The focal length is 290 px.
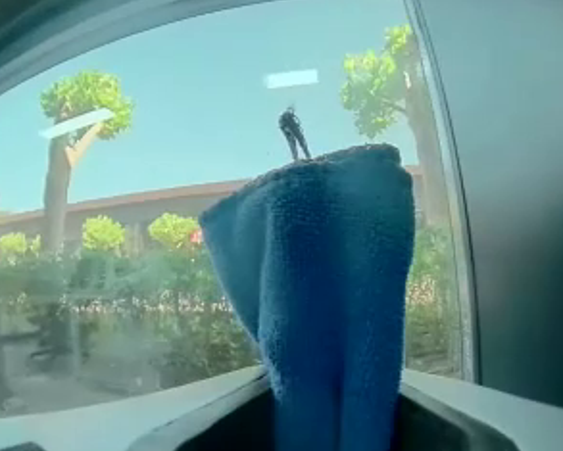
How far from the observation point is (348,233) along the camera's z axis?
0.251 ft

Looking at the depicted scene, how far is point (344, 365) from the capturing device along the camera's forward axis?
7.2 cm

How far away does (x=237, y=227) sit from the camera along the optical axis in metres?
0.098

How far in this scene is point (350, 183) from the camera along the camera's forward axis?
0.080 meters

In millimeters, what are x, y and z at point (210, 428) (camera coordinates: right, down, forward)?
(-19, 49, 63)

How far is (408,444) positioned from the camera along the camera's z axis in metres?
0.065

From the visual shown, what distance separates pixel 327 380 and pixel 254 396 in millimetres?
21

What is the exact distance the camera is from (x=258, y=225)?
0.090m

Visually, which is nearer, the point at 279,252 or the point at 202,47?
the point at 279,252

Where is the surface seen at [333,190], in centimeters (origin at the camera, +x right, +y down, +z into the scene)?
(1.4, -1.0, 8.0)

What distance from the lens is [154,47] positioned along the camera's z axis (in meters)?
0.233

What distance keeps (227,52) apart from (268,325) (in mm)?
224

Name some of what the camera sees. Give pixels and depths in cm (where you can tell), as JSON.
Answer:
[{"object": "cloth", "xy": [329, 321], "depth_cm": 7.5}, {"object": "pane", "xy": [139, 263]}]

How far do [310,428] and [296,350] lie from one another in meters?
0.024

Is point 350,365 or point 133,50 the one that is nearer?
point 350,365

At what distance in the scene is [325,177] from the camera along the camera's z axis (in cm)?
8.1
